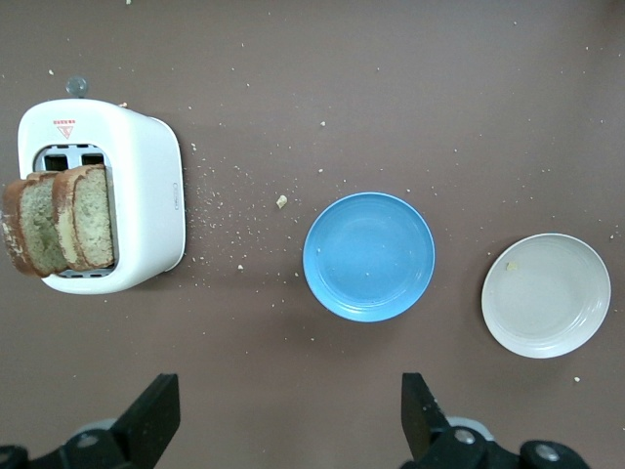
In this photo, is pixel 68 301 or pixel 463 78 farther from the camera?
pixel 68 301

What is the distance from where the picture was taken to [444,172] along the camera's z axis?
56.9 cm

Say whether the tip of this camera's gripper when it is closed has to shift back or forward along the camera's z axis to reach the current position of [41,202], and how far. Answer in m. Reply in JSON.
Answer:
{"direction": "forward", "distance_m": 0.219}

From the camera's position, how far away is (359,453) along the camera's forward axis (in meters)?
0.633

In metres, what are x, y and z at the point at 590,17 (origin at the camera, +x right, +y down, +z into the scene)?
(0.393, -0.317, 0.539)

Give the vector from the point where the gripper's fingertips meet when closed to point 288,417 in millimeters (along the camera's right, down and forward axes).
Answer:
(-35, 235, 461)

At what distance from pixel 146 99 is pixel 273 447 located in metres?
0.593

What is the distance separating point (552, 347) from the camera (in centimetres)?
58.7

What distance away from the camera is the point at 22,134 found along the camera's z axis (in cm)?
41.1

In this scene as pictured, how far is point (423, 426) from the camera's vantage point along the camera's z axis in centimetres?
11.6

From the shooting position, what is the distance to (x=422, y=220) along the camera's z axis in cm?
55.1

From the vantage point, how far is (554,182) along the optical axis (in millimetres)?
568

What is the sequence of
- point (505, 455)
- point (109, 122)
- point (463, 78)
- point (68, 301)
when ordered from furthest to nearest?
point (68, 301)
point (463, 78)
point (109, 122)
point (505, 455)

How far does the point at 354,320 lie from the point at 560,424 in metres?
0.387

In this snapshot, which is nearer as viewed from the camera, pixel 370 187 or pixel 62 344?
pixel 370 187

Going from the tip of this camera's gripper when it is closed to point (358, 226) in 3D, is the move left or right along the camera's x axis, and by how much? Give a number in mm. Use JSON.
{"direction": "right", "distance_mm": 75}

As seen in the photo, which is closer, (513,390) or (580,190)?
(580,190)

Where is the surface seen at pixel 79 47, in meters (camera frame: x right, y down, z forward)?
(-0.346, -0.280, 0.549)

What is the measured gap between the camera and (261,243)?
58.6 centimetres

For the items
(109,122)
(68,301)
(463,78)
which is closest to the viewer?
(109,122)

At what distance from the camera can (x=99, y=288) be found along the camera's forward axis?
43.5cm

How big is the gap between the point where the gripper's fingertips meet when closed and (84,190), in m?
0.327

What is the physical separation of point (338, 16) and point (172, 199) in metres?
0.353

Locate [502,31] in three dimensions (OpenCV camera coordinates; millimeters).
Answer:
(270, -299, 542)

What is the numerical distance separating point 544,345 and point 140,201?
0.619m

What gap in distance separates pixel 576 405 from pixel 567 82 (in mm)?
510

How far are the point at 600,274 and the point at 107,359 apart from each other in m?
0.785
